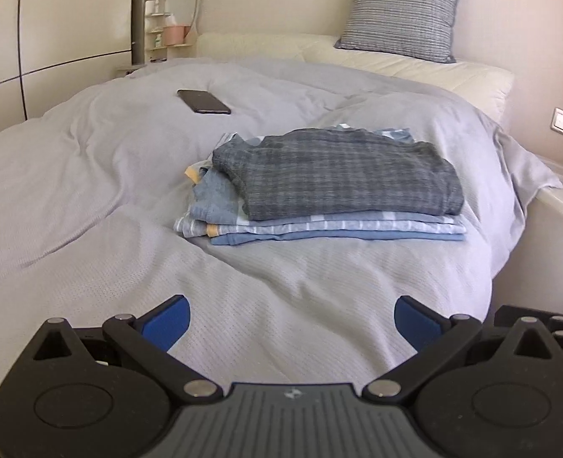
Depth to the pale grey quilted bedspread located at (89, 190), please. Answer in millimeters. 422 millimeters
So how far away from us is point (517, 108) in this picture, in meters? 0.799 meters
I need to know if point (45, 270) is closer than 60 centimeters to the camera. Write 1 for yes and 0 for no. 1
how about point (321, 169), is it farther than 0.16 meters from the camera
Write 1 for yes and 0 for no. 1
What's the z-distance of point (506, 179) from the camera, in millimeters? 573 millimeters
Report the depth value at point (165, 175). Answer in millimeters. 443 millimeters
